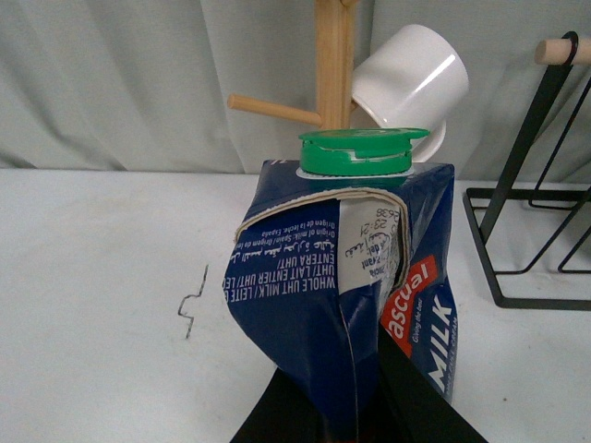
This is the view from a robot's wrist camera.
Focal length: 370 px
**Question:** For this image, determine the depth of the point at (488, 339).
**Answer:** 0.272 m

**Question:** Give a pixel on the green cap, and its distance along the optical axis in meters.
**Answer:** (355, 150), 0.085 m

**Question:** What distance separates the point at (125, 271) from the point at (303, 115)?
**Answer:** 0.230 m

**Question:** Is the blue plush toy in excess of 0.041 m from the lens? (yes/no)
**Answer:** not in frame

